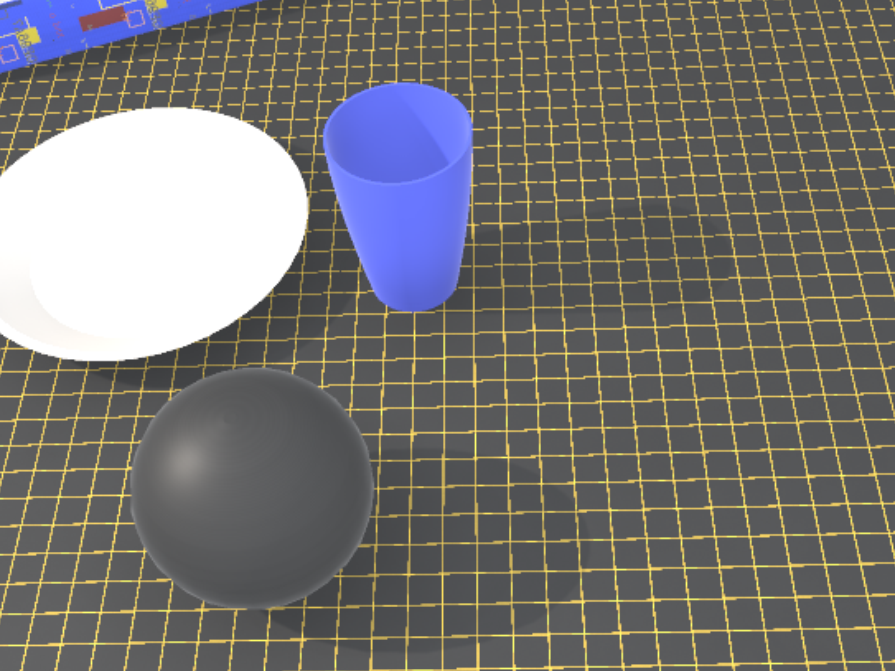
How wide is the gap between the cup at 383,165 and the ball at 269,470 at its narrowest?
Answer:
64 mm
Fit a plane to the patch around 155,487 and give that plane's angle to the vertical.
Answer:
42°
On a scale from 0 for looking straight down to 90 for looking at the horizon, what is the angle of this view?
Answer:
39°
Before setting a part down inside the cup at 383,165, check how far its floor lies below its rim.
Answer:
70 mm
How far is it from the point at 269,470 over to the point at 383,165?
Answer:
155 mm
